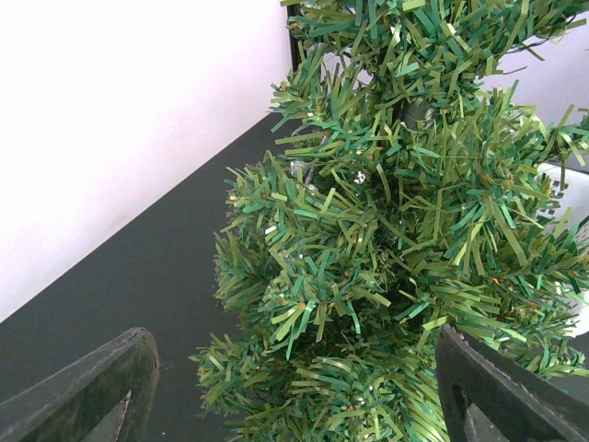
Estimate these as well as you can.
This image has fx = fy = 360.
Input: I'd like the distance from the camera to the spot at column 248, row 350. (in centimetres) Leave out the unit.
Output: 21.9
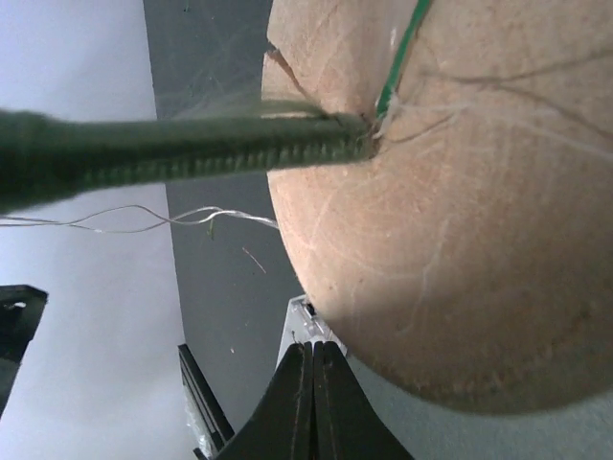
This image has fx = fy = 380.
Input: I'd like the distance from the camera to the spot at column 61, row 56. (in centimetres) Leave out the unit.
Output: 49.8
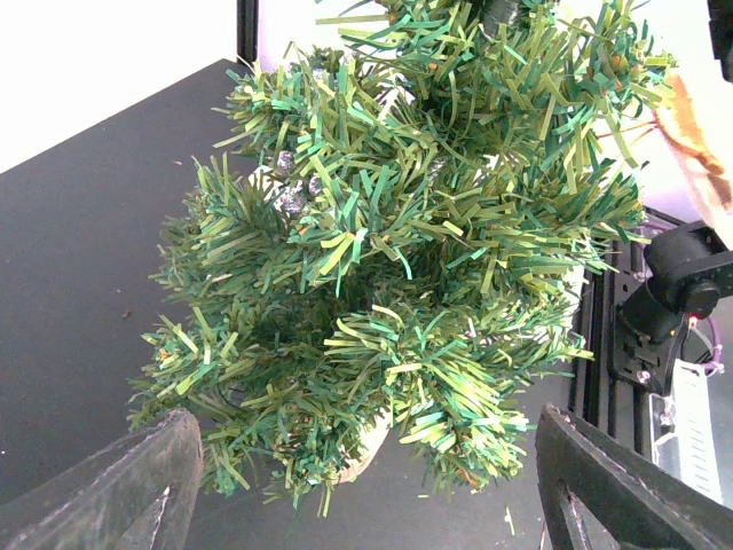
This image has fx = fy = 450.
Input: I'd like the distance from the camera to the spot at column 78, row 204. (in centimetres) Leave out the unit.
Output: 52.9
